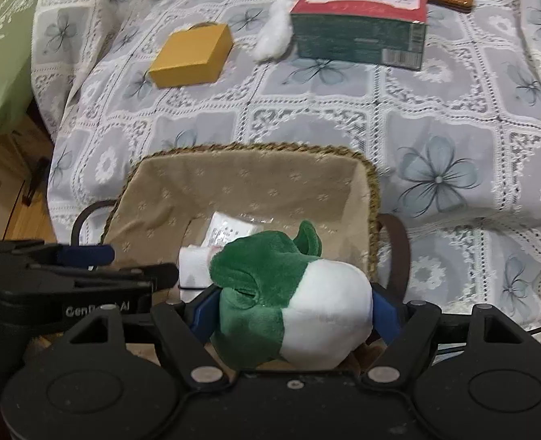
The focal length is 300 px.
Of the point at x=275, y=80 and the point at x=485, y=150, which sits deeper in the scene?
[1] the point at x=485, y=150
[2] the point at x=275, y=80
2
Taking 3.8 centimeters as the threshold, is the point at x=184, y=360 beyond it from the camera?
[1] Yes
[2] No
1
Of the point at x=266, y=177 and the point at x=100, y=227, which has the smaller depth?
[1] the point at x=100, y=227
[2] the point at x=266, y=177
2
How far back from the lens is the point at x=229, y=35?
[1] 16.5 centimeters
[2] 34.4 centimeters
2
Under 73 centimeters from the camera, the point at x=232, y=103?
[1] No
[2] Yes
2
